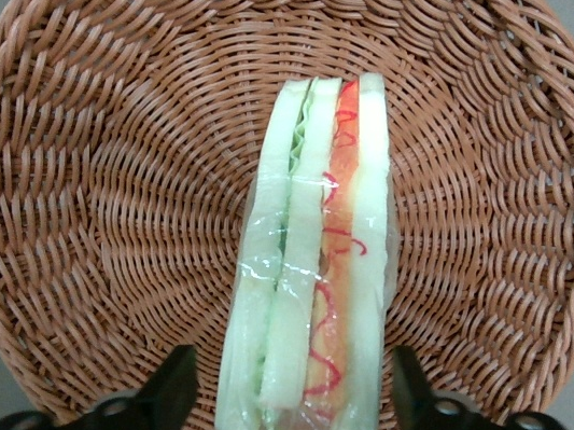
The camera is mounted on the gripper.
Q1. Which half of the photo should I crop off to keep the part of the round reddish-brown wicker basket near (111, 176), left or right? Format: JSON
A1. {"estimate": "right"}

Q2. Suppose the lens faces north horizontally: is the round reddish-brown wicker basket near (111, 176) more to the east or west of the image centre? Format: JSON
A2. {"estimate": "west"}

